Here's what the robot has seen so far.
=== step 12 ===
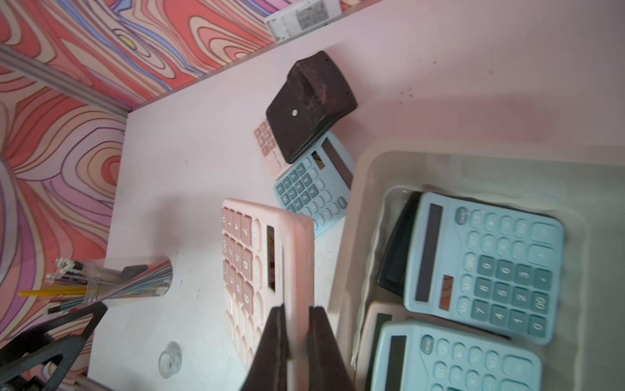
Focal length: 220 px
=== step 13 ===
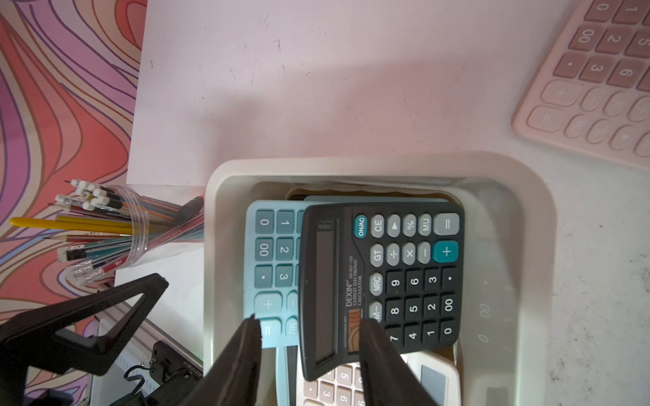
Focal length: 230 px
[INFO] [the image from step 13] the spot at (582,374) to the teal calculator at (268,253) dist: 303 millimeters
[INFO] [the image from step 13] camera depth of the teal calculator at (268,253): 174 millimeters
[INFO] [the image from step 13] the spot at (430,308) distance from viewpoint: 172 millimeters
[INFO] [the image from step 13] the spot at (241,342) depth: 78 millimeters
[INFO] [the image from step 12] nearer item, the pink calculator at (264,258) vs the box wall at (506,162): The pink calculator
